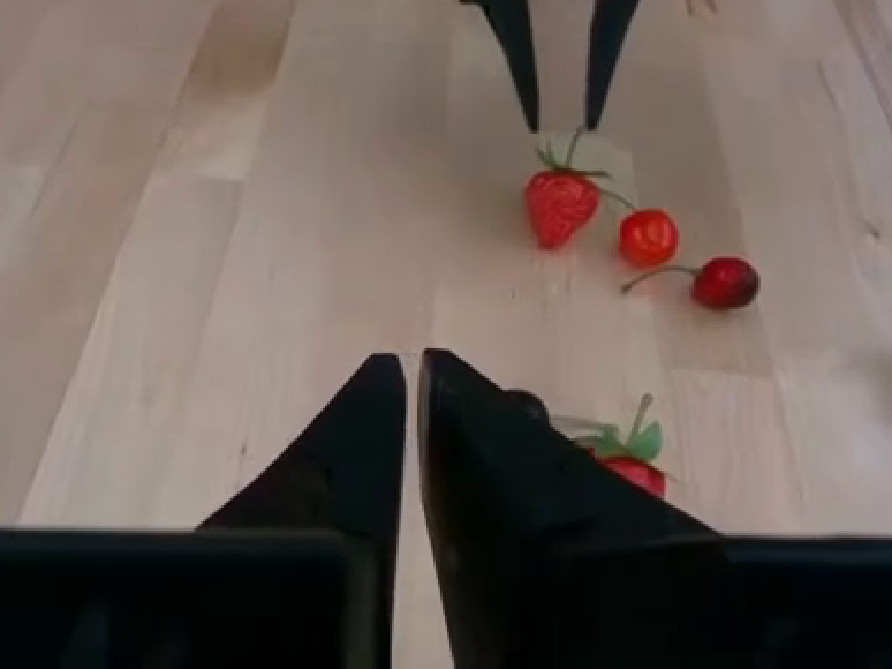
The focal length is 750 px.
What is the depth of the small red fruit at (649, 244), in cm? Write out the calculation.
Real span ≈ 2.6 cm
Edge pixels: (649, 208), (649, 266)
Span in pixels = 266 - 208 = 58 px
Distance from the camera = focal length × real span / span in pixels = 750 × 2.6 / 58 = 33.6 cm
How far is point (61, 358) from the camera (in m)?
0.304
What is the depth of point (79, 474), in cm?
27.6
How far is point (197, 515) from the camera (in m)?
0.268
